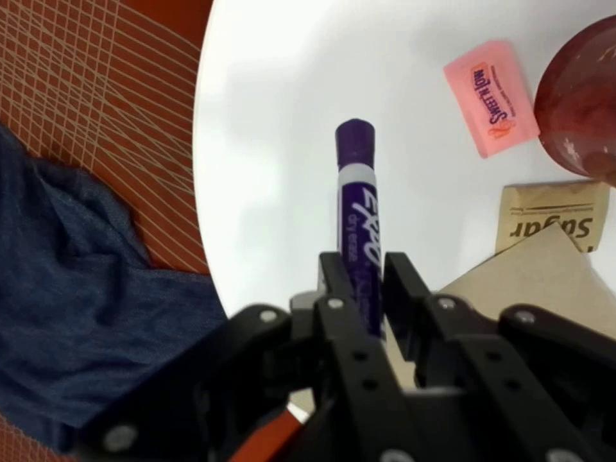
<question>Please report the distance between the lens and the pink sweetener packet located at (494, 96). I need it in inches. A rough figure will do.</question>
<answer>11 inches</answer>
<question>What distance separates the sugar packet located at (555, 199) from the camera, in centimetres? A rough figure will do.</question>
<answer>30 centimetres</answer>
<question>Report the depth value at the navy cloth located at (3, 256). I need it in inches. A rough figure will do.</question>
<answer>23 inches</answer>
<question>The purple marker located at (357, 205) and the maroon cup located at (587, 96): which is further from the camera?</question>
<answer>The maroon cup</answer>
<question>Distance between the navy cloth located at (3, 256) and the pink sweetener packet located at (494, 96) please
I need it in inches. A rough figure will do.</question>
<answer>23 inches</answer>
